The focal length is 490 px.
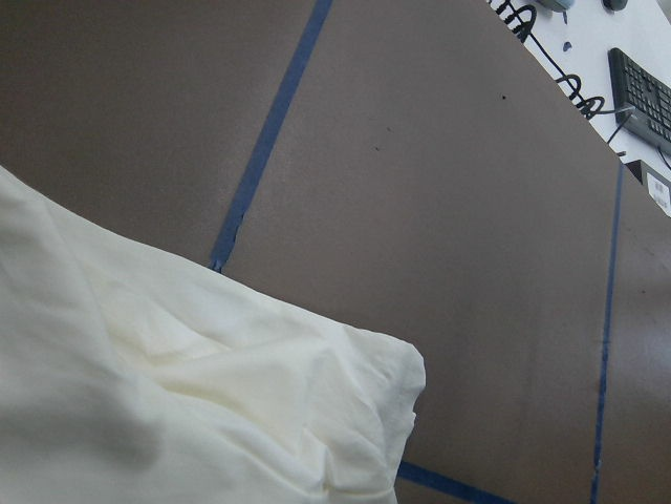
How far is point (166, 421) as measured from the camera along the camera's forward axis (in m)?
0.216

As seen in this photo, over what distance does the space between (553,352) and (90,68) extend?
402mm

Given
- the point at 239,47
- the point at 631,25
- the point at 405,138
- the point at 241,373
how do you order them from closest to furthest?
the point at 241,373, the point at 239,47, the point at 405,138, the point at 631,25

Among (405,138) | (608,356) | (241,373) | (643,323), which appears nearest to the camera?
(241,373)

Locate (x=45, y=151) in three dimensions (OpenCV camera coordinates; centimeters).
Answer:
(-12.5, -4.4, 21.0)

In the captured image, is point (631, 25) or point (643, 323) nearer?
point (643, 323)

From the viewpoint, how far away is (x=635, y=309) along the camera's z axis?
0.537m

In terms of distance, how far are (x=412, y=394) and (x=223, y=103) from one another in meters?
0.209

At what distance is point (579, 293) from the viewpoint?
0.469 metres

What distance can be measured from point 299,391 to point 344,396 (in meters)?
0.031

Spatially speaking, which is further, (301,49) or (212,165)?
(301,49)

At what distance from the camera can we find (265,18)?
0.292 m

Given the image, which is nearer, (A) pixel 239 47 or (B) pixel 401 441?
(A) pixel 239 47

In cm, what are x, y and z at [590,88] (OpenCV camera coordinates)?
(41.3, -26.9, 78.8)

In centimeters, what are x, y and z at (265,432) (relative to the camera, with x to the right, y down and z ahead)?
(-3.5, 8.9, 24.4)

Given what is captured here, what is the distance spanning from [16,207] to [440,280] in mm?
261

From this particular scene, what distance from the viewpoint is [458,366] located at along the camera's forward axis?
349 mm

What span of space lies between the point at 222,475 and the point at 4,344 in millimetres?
109

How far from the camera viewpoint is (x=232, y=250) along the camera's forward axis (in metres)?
0.257

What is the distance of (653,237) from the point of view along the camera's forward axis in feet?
1.963

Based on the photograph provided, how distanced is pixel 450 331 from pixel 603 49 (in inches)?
29.50

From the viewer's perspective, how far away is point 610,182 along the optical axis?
550 mm

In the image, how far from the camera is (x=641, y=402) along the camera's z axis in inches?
20.09
